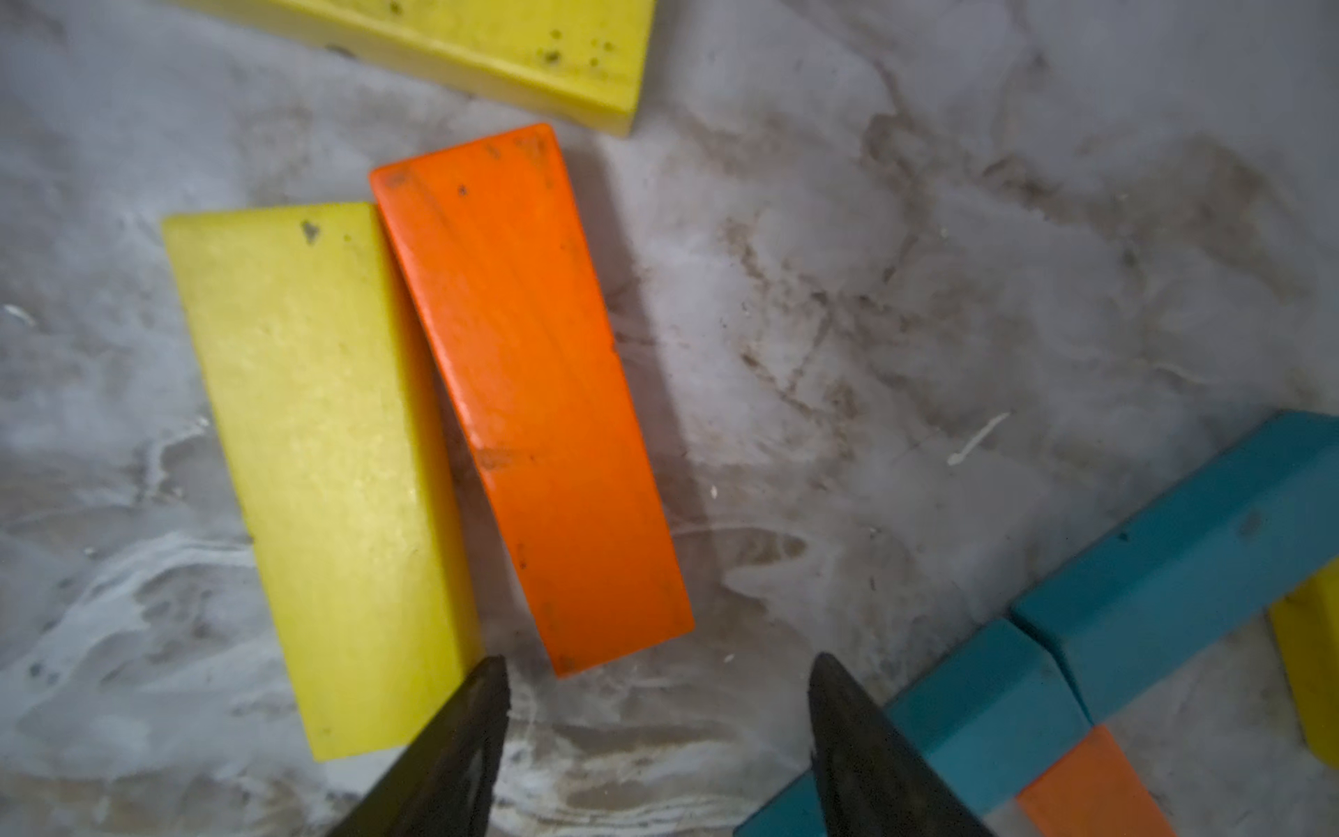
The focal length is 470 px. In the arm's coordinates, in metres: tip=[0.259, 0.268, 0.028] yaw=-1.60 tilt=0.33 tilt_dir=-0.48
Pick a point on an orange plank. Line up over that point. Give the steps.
Orange plank: pixel (476, 204)
Where the gripper would land: (653, 637)
Offset right in the picture ≈ -0.030 m
Offset up in the picture ≈ 0.084 m
Picture right, in the arm's axes = (cos(yaw), sin(yaw)) = (cos(-1.60), sin(-1.60)) = (-0.029, -1.000)
Picture up, in the arm's axes = (-sin(yaw), cos(yaw)) = (1.000, -0.029)
Move = offset right × picture right + offset up × picture up = -0.030 × (-0.029, -1.000) + 0.084 × (1.000, -0.029) = (0.085, 0.028) m
Target = tip + move = (0.259, 0.268) + (0.085, 0.028) = (0.344, 0.296) m
Distance to move = √(0.085² + 0.028²) = 0.089 m
Lined up to begin with (within 0.02 m)? 0.089 ≥ 0.02, so no
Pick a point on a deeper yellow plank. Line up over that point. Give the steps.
Deeper yellow plank: pixel (300, 312)
Where the gripper would land: (653, 637)
Offset right in the picture ≈ -0.058 m
Offset up in the picture ≈ 0.068 m
Picture right, in the arm's axes = (cos(yaw), sin(yaw)) = (cos(-1.60), sin(-1.60)) = (-0.029, -1.000)
Picture up, in the arm's axes = (-sin(yaw), cos(yaw)) = (1.000, -0.029)
Move = offset right × picture right + offset up × picture up = -0.058 × (-0.029, -1.000) + 0.068 × (1.000, -0.029) = (0.070, 0.056) m
Target = tip + move = (0.259, 0.268) + (0.070, 0.056) = (0.329, 0.324) m
Distance to move = √(0.070² + 0.056²) = 0.090 m
Lined up to begin with (within 0.02 m)? 0.090 ≥ 0.02, so no
